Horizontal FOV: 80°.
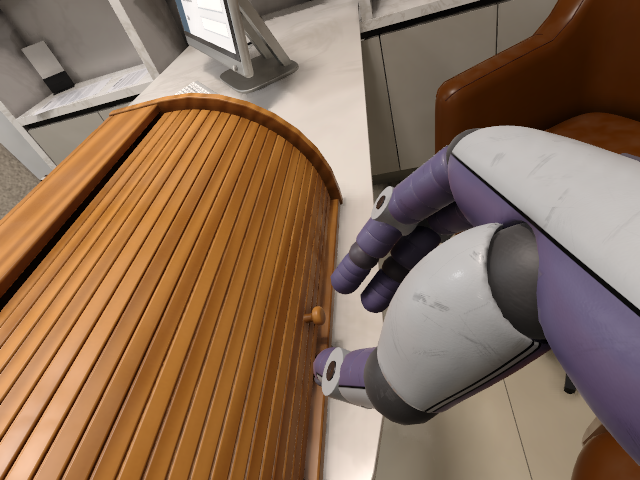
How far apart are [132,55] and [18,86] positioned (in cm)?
49.0

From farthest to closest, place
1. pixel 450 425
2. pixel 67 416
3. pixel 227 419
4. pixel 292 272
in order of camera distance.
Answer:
1. pixel 450 425
2. pixel 292 272
3. pixel 227 419
4. pixel 67 416

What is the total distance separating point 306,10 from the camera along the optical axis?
1.39m

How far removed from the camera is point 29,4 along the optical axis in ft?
5.20

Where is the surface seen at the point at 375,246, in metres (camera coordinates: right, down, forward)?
(0.026, 0.003, 0.177)

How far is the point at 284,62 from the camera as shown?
3.082ft

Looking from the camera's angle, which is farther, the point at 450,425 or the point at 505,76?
the point at 450,425

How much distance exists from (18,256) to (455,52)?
4.570 feet

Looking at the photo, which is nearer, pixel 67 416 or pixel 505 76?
pixel 67 416

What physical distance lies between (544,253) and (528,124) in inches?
42.05

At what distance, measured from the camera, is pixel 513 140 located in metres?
0.10

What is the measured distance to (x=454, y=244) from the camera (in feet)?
0.28

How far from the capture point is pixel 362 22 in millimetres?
1248

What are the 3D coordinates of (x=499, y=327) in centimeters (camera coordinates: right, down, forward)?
(3.6, 1.7, 7.6)

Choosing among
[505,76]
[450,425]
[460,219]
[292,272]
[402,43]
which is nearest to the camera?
[460,219]

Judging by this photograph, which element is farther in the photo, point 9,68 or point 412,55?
point 9,68

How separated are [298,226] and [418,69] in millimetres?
1197

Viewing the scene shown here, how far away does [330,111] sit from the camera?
0.71m

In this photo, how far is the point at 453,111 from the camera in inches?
35.00

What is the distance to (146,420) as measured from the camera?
19.2cm

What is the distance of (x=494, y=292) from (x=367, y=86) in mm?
1443

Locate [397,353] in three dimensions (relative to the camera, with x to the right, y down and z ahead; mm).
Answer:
(20, 29, 96)

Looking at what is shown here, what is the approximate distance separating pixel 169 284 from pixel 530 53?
99.0cm
